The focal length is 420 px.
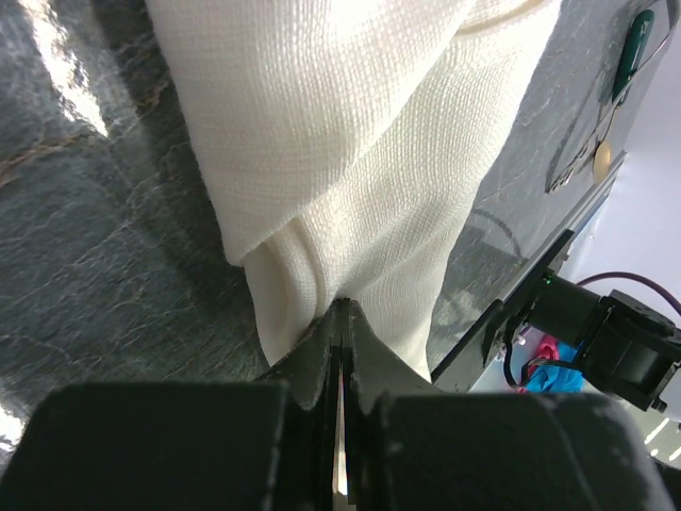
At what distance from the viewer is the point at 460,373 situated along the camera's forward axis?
1.252 feet

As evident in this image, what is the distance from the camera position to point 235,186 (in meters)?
0.092

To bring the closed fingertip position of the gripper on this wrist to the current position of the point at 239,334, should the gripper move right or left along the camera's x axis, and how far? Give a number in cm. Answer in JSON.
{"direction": "left", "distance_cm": 3.1}

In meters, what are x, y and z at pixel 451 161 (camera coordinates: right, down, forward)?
(0.031, -0.029, 0.124)

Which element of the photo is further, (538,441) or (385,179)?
(385,179)

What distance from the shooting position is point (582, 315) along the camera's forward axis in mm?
408

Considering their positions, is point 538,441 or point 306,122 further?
point 306,122

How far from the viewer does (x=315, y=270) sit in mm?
113

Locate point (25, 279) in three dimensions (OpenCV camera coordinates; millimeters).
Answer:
(-59, 4, 75)

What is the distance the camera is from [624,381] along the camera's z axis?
377mm

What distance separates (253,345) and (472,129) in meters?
0.095

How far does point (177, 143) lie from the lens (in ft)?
0.282

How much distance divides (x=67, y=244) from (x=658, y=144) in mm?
709

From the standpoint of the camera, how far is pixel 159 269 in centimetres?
9.6

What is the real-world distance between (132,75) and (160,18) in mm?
11

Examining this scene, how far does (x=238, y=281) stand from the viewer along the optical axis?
0.117 metres

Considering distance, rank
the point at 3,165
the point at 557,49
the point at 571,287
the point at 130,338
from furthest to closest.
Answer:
1. the point at 571,287
2. the point at 557,49
3. the point at 130,338
4. the point at 3,165

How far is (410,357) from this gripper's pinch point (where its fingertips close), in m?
0.072

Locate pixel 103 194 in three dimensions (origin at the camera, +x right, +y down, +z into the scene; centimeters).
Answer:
(-4.6, -1.2, 7.9)

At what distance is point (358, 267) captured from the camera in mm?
130

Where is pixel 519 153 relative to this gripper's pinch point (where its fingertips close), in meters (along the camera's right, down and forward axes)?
(0.106, -0.081, 0.101)

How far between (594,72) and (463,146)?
0.245 m

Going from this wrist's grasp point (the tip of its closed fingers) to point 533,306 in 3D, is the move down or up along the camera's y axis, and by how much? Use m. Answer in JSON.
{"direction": "down", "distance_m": 0.033}

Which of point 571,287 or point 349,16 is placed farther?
point 571,287

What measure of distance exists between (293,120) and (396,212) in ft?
0.169

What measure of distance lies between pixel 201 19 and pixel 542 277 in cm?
43.7

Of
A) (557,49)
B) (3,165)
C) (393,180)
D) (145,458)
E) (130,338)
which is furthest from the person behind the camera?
(557,49)
